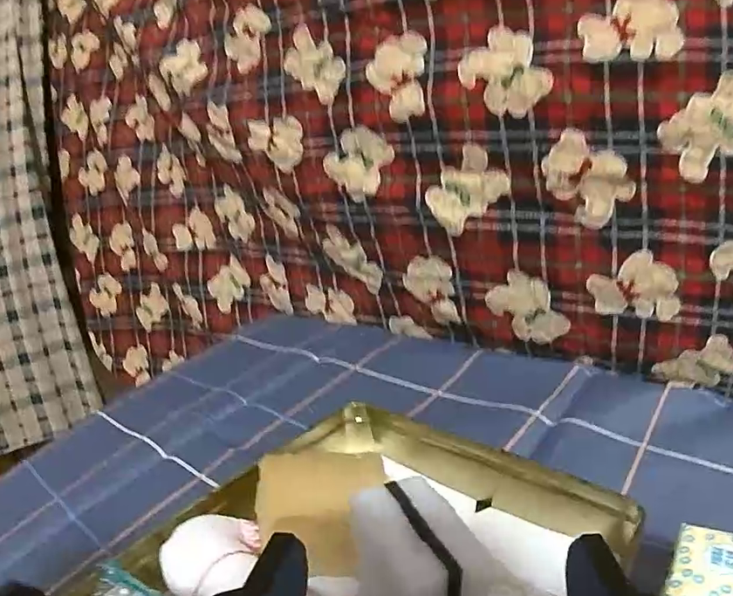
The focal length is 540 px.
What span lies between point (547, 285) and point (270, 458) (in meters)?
0.285

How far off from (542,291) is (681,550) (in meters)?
0.278

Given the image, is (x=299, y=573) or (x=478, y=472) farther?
(x=478, y=472)

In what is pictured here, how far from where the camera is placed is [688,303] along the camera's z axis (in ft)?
1.195

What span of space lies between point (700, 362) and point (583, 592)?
36.9cm

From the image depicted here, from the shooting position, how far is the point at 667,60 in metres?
0.306

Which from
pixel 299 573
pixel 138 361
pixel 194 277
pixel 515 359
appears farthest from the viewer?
pixel 138 361

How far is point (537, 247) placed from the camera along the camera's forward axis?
1.379 ft

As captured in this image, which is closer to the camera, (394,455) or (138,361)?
(394,455)

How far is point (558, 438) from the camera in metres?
0.355

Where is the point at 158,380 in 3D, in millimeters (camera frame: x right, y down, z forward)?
(-218, 78, 526)

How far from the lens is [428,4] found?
395mm

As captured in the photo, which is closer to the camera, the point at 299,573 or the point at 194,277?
the point at 299,573

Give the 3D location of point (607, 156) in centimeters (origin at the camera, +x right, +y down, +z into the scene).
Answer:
(17.2, -11.1, 35.9)

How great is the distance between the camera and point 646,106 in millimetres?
327

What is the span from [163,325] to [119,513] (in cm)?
53.2

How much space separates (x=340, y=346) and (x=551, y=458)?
0.867 feet

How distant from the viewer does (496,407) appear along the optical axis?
1.328 feet

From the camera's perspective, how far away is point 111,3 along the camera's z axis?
2.036 ft

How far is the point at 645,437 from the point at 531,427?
0.283 feet

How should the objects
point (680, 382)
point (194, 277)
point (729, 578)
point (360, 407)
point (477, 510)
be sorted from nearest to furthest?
point (729, 578) < point (477, 510) < point (360, 407) < point (680, 382) < point (194, 277)

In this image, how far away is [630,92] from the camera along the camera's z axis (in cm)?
33.0

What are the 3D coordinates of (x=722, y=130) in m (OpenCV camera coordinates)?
(0.237, -0.130, 0.300)
